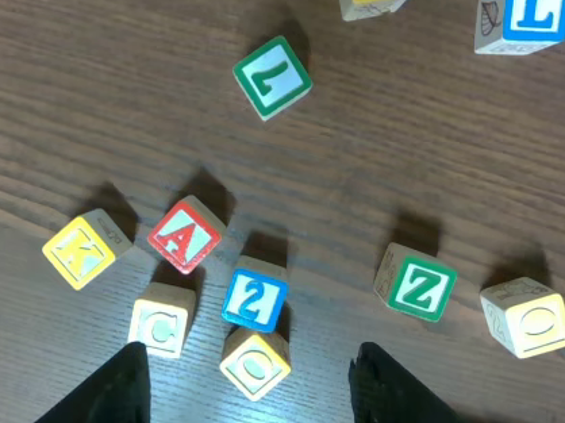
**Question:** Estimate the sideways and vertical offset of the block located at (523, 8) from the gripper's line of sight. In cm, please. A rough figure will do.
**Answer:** right by 13 cm / up by 7 cm

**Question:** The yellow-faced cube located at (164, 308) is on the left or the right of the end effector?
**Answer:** left

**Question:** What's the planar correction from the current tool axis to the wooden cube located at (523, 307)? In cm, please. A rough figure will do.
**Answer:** right by 15 cm / down by 7 cm

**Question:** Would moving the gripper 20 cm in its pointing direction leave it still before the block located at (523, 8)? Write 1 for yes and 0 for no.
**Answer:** 0

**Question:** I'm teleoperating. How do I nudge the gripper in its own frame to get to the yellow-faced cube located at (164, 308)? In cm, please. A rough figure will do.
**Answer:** left by 4 cm / down by 8 cm / forward by 12 cm

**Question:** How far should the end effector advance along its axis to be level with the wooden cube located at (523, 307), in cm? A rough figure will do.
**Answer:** 11 cm

